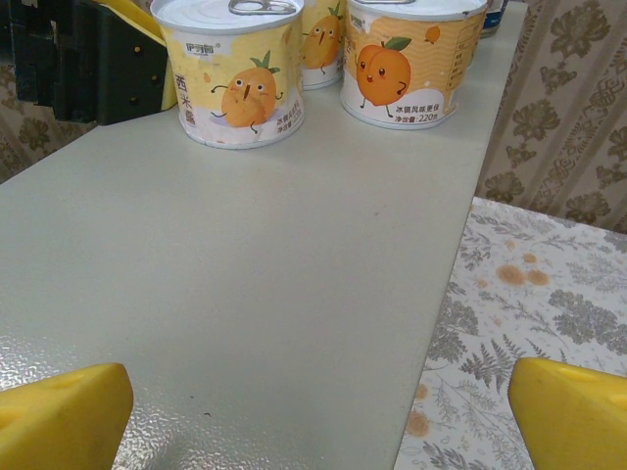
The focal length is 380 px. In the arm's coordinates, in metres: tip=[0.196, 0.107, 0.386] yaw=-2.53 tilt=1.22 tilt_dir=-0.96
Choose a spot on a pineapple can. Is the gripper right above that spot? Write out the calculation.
Pineapple can: pixel (232, 73)
Where the gripper would land: (320, 418)
Gap right in the image ~ -0.039 m
Gap up in the image ~ 0.140 m
Image right, in the arm's axes = (cos(yaw), sin(yaw)) = (cos(-2.53), sin(-2.53)) = (-0.819, -0.574)
Image up, in the arm's axes = (-sin(yaw), cos(yaw)) = (0.574, -0.819)
Move = gap right * image right + gap up * image up = -0.039 * (-0.819, -0.574) + 0.140 * (0.574, -0.819) = (0.112, -0.092) m
Target = tip + move = (0.196, 0.107) + (0.112, -0.092) = (0.308, 0.015) m
Distance to move = sqrt(0.112**2 + (-0.092)**2) = 0.145 m
Lined up (within 0.02 m)? 0.145 >= 0.02, so no
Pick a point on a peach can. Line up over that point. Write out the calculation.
Peach can: pixel (411, 59)
Where the gripper would land: (320, 418)
Gap right in the image ~ 0.049 m
Gap up in the image ~ 0.159 m
Image right, in the arm's axes = (cos(yaw), sin(yaw)) = (cos(-2.53), sin(-2.53)) = (-0.819, -0.574)
Image up, in the arm's axes = (-sin(yaw), cos(yaw)) = (0.574, -0.819)
Move = gap right * image right + gap up * image up = 0.049 * (-0.819, -0.574) + 0.159 * (0.574, -0.819) = (0.051, -0.158) m
Target = tip + move = (0.196, 0.107) + (0.051, -0.158) = (0.247, -0.051) m
Distance to move = sqrt(0.051**2 + (-0.158)**2) = 0.166 m
Already lined up (within 0.02 m)? 0.166 >= 0.02, so no
